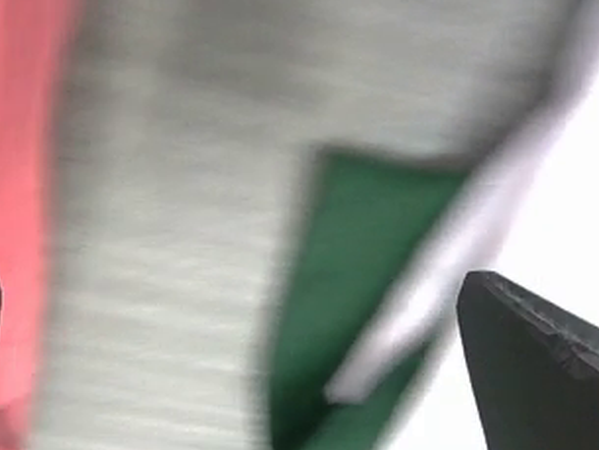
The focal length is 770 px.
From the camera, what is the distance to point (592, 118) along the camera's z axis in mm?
212

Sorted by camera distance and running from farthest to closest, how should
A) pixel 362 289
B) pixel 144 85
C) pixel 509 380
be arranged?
pixel 362 289, pixel 144 85, pixel 509 380

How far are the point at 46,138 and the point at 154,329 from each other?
0.064 m

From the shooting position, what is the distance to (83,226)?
0.689 feet

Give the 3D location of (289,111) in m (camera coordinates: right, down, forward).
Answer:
(-0.003, -0.030, 0.203)

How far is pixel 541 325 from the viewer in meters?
0.113

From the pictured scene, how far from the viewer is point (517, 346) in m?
0.122

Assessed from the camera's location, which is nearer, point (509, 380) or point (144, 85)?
point (509, 380)

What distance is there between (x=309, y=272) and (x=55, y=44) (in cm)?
9.3

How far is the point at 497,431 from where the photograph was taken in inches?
5.19

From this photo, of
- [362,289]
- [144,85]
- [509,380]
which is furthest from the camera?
[362,289]

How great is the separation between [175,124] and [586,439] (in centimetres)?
13.4

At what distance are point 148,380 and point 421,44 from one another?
0.410ft

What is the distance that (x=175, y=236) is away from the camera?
214 millimetres

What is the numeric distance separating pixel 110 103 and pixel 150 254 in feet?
0.146

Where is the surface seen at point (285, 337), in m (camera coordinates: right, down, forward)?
(-0.004, 0.033, 0.229)

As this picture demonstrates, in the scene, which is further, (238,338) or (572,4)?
(238,338)

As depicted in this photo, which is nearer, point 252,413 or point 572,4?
point 572,4

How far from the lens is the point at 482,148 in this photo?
21.2cm

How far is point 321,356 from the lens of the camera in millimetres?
232

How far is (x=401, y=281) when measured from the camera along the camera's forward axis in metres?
0.225

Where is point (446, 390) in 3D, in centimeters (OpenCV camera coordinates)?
(4.5, 5.1, 24.3)

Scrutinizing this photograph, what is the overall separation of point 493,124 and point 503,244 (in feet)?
0.119
